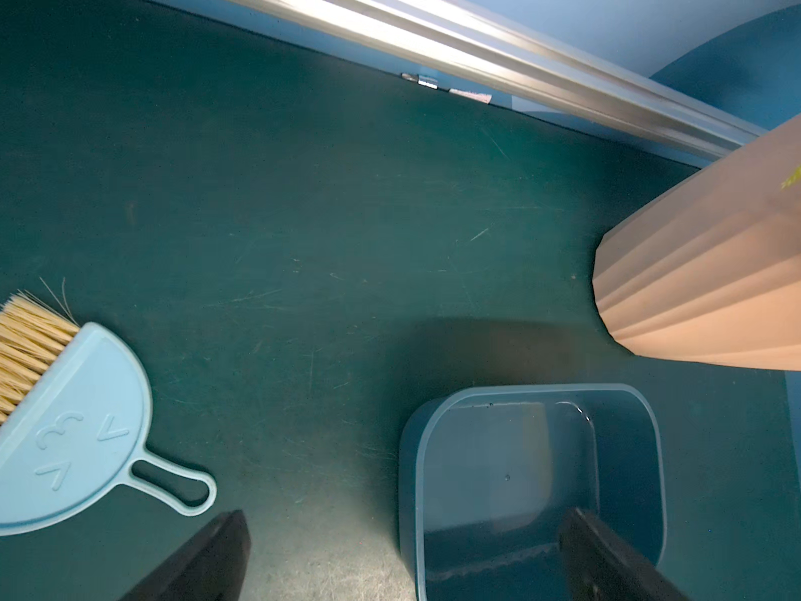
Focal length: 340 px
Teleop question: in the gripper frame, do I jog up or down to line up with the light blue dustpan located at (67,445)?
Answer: down
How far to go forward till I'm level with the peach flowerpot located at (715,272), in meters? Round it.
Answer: 0.19 m
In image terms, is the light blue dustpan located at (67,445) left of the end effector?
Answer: yes
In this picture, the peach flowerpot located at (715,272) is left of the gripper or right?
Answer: right
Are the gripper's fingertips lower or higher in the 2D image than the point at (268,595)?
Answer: higher
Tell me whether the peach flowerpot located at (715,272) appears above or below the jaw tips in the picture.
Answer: above
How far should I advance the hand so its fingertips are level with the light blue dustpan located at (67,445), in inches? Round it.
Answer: 3 in
